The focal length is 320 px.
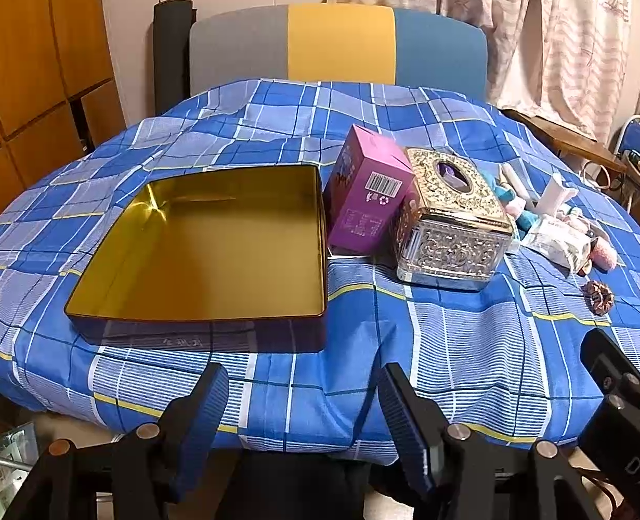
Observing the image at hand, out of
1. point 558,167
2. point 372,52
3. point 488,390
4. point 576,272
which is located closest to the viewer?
point 488,390

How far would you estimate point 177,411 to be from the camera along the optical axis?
7.8 cm

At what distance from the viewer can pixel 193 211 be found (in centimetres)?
46.1

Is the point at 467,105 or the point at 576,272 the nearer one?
the point at 576,272

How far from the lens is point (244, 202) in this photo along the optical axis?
1.557 feet

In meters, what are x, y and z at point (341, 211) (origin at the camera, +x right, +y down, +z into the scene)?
(0.023, -0.052, 0.340)

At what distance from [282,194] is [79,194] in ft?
1.574

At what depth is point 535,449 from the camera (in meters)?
0.060

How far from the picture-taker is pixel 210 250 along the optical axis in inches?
15.52

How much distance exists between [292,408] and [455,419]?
14.4 cm

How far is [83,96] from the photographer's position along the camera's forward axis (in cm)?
93.2

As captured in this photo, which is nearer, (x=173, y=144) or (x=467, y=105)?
(x=173, y=144)

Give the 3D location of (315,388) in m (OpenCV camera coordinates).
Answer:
(-0.003, 0.112, 0.264)

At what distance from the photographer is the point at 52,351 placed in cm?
27.2

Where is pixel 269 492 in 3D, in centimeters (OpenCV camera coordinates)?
(-4.4, 21.1, 23.2)

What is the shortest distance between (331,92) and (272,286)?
2.416ft

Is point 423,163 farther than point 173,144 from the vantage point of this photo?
No

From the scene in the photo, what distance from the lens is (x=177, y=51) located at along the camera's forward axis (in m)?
0.997

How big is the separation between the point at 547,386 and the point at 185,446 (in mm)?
347

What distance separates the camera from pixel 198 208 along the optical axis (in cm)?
46.8

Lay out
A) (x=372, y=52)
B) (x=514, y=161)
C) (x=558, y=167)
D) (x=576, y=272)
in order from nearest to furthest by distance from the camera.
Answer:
1. (x=576, y=272)
2. (x=514, y=161)
3. (x=558, y=167)
4. (x=372, y=52)

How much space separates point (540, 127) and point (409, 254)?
1.112m

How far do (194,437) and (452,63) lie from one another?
4.280 ft
